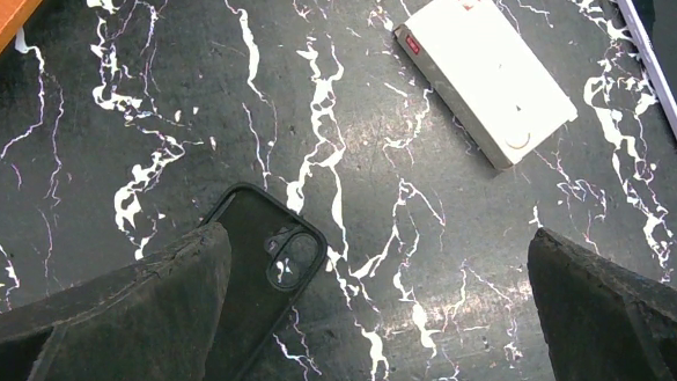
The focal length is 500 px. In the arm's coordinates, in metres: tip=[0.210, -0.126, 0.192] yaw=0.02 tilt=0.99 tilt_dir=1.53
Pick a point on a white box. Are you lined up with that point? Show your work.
White box: at (485, 72)
Going straight down, the gripper lands at: (356, 235)
Error right in the image ≈ 0.076 m
Error up in the image ≈ 0.099 m
Image right, in the arm's axes = (cos(yaw), sin(yaw)) = (cos(0.02), sin(0.02)) = (1.000, 0.020)
Image up, in the arm's axes = (-sin(yaw), cos(yaw)) = (-0.020, 1.000)
Move = error right · image right + error up · image up = 0.076 · (1.000, 0.020) + 0.099 · (-0.020, 1.000) = (0.074, 0.101) m
Target = tip + move = (0.210, -0.126) + (0.074, 0.101) = (0.284, -0.025) m
Distance to move = √(0.074² + 0.101²) = 0.125 m
Lined up (within 0.02 m)? 0.125 ≥ 0.02, so no
